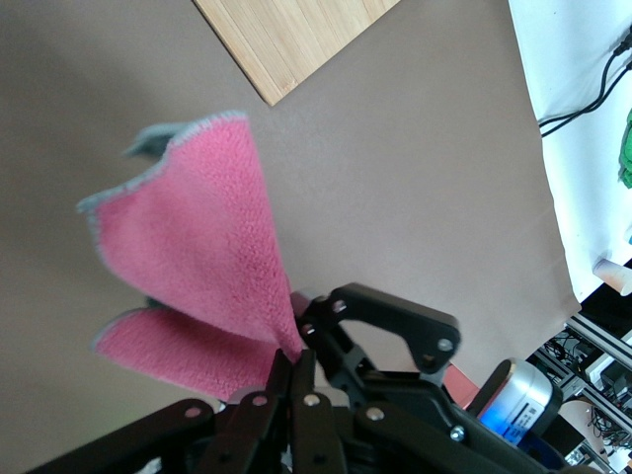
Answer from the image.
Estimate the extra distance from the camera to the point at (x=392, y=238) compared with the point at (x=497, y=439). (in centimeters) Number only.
49.6
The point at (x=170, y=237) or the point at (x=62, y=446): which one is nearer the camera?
point at (x=170, y=237)
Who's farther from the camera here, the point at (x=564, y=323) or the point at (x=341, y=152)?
point at (x=564, y=323)
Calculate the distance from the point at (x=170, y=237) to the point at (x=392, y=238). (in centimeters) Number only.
50.3
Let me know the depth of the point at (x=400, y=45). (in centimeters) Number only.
48.2
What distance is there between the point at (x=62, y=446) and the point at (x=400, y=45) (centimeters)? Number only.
72.0
